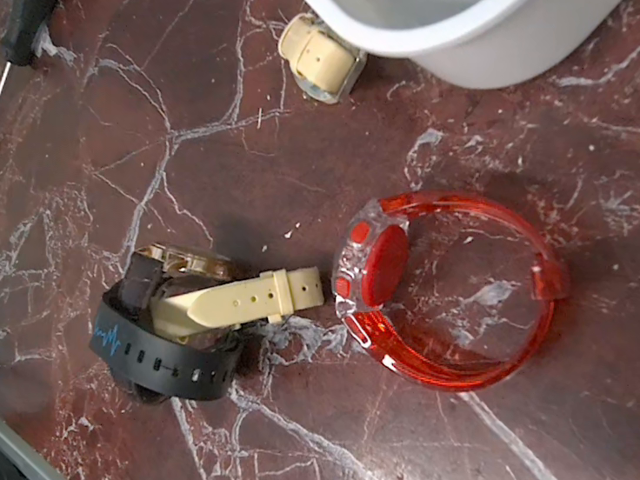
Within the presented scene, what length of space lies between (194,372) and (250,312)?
0.103ft

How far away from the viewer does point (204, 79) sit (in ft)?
1.064

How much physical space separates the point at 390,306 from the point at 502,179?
0.062 metres

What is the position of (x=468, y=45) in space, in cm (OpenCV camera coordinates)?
(4.1, -4.9, 16.5)

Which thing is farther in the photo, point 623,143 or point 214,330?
point 214,330

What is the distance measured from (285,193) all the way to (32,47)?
0.279 meters

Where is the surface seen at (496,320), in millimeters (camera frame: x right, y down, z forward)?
(63, 27, 204)

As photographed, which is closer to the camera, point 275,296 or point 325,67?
point 325,67

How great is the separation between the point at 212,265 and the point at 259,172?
5.2 cm

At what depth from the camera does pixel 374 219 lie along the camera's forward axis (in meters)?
0.206

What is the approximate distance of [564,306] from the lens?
190 millimetres

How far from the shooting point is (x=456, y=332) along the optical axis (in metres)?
0.213

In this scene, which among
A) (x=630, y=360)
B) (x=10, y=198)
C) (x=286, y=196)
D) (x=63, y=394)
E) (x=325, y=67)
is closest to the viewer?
(x=630, y=360)

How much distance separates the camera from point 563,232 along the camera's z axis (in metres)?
0.195

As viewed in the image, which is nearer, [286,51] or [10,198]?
[286,51]

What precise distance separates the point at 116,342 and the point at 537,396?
0.533ft

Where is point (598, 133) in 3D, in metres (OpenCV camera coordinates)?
(0.092, -0.032, 0.193)

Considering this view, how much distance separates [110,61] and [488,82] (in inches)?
10.54

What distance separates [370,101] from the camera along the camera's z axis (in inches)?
9.99

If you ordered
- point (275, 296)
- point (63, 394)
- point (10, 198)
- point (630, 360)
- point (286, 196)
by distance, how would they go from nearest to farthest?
point (630, 360) < point (275, 296) < point (286, 196) < point (63, 394) < point (10, 198)

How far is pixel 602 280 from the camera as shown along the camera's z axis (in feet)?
0.605

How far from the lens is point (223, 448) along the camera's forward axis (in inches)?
10.88

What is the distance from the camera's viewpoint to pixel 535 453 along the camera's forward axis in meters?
0.188
